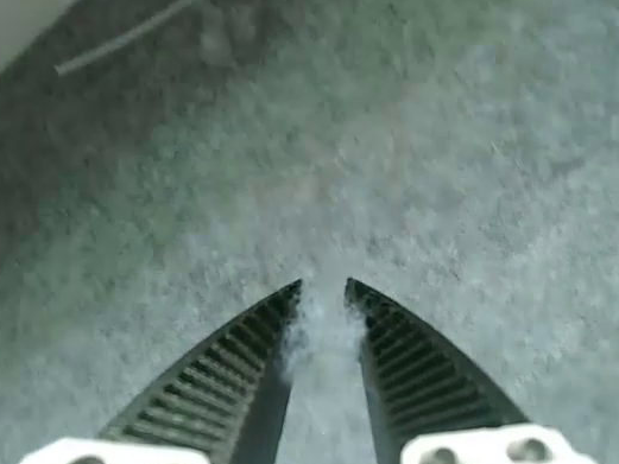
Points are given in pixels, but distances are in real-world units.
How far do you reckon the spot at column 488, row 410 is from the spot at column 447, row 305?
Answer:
It comes to 0.111 meters.
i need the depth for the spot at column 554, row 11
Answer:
The camera is 0.192 meters from the spot at column 554, row 11.
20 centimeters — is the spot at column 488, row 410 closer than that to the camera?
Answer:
yes
